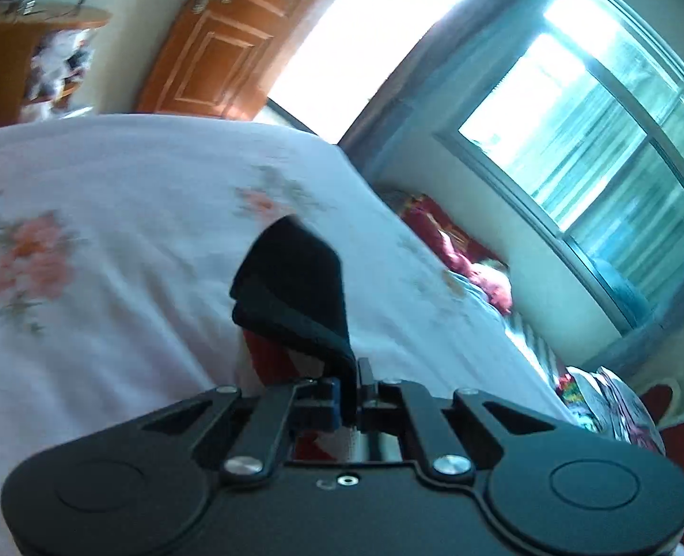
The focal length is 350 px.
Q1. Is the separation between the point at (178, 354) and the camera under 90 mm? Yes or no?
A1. No

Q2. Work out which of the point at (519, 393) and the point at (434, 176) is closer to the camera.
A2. Should be the point at (519, 393).

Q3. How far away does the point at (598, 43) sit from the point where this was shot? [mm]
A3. That's 1257 mm.

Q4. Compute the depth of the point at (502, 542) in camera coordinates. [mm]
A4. 39 mm or so.

